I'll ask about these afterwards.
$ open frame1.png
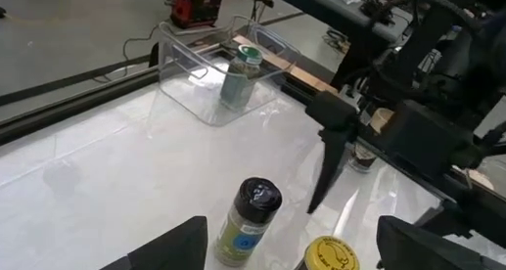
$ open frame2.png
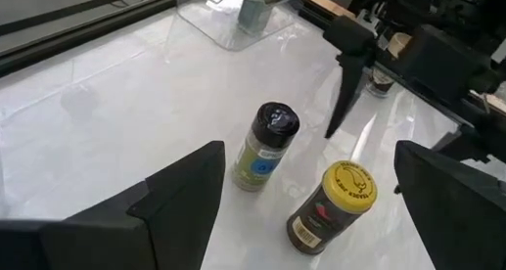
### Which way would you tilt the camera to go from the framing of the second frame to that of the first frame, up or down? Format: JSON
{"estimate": "up"}

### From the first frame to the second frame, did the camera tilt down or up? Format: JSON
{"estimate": "down"}

